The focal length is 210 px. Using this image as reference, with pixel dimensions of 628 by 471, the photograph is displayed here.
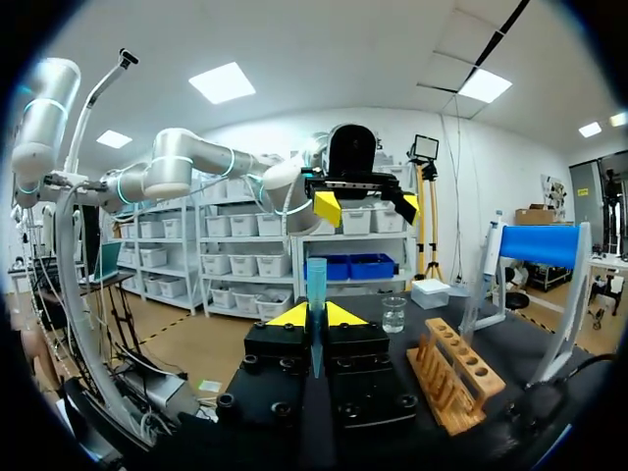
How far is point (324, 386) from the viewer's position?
289 mm

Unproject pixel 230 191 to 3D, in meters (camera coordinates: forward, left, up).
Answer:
(2.063, 0.948, 0.397)

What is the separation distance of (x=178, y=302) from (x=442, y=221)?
3.597 m

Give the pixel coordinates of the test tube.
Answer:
[316, 295]

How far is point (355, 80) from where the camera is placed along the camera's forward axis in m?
1.862

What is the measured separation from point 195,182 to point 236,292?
139.9 cm

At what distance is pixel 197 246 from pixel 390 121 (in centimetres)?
287.5

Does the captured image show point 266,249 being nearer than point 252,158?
No

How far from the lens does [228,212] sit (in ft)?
8.365

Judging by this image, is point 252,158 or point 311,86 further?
point 311,86

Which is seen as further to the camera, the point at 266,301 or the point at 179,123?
the point at 179,123

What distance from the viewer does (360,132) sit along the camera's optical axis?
0.261m

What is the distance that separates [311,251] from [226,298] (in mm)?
1168

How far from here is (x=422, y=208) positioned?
171.9 cm

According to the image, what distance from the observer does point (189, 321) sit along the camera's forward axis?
6.231 feet

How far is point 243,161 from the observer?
2.181ft

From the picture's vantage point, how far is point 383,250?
2.398 metres

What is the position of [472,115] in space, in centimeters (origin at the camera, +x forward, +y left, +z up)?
(212.2, -233.3, 171.7)
